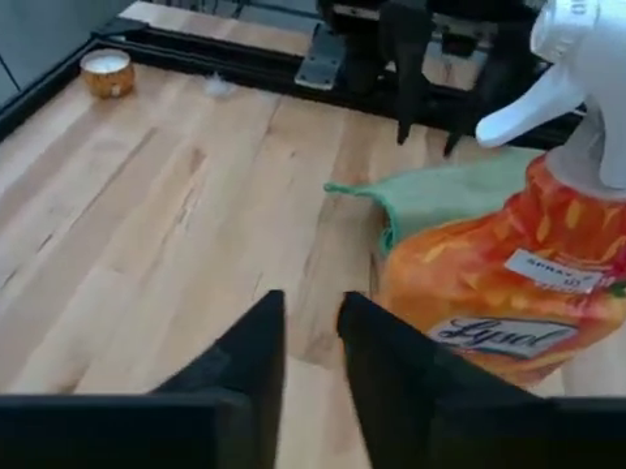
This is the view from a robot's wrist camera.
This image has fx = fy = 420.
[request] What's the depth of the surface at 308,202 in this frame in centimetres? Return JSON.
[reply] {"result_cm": 45.0}
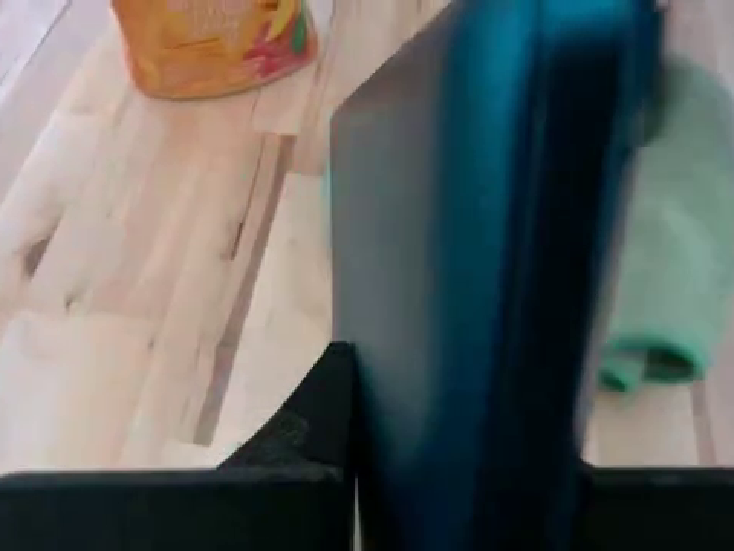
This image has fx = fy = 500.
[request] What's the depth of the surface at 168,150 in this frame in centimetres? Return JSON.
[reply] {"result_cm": 32.1}
